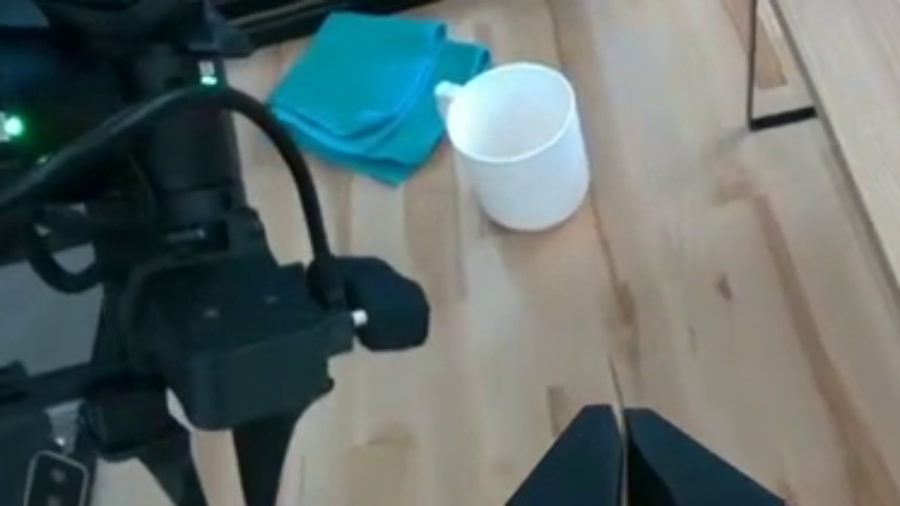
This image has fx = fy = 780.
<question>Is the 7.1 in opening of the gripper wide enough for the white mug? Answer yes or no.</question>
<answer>yes</answer>
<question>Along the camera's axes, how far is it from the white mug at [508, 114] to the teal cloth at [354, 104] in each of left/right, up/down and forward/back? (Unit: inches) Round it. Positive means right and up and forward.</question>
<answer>-5, +1, +4</answer>
